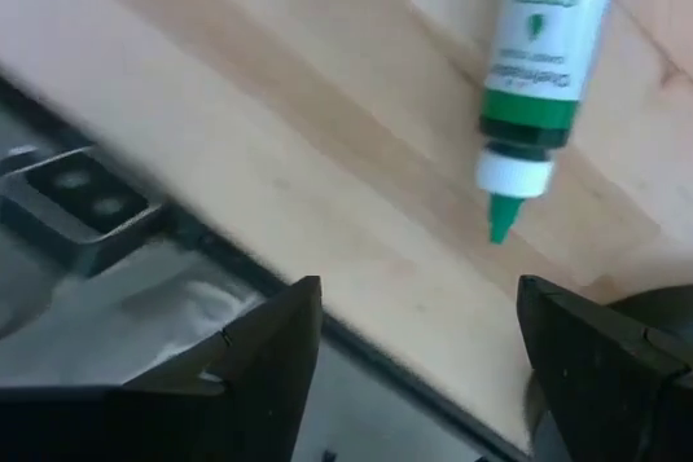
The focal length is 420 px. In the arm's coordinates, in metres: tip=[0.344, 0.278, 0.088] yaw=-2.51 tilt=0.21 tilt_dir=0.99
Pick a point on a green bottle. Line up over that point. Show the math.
Green bottle: at (533, 86)
Where the gripper would land: (453, 185)
Offset right in the picture ≈ 0.024 m
Offset up in the picture ≈ 0.047 m
Picture right, in the arm's axes = (cos(yaw), sin(yaw)) = (cos(-2.51), sin(-2.51)) = (-0.807, -0.590)
Picture up, in the arm's axes = (-sin(yaw), cos(yaw)) = (0.590, -0.807)
Move = offset right × picture right + offset up × picture up = 0.024 × (-0.807, -0.590) + 0.047 × (0.590, -0.807) = (0.008, -0.052) m
Target = tip + move = (0.344, 0.278) + (0.008, -0.052) = (0.352, 0.226) m
Length of the move = √(0.008² + (-0.052)²) = 0.053 m
Lined up before moving (within 0.02 m)? 0.053 ≥ 0.02, so no
